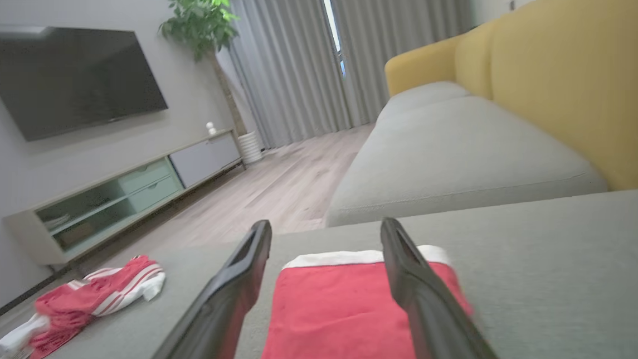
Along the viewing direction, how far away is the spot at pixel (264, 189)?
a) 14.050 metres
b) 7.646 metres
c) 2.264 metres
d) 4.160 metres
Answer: c
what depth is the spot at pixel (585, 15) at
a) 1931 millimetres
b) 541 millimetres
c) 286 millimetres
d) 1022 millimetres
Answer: b
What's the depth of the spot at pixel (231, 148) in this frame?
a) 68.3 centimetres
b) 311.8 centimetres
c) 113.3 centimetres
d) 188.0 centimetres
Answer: b
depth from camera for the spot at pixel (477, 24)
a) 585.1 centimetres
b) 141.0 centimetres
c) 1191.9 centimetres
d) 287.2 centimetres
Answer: d
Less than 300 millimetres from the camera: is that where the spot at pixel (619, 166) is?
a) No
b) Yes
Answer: a
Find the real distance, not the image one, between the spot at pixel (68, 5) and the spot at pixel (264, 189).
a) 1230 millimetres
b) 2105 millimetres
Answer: b
